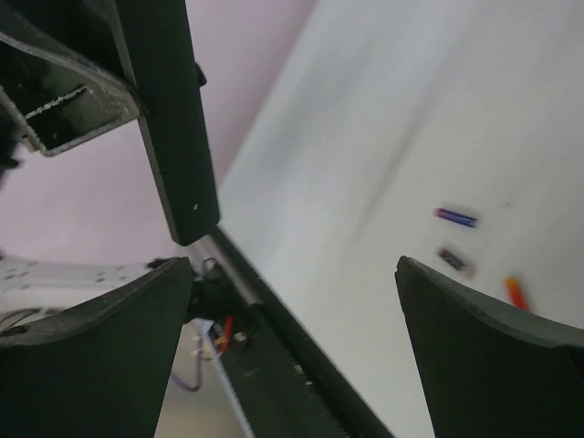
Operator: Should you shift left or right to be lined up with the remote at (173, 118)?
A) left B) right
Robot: A
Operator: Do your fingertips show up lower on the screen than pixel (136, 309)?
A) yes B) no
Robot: B
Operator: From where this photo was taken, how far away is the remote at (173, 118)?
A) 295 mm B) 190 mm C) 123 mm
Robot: B
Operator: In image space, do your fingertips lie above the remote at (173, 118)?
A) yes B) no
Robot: B
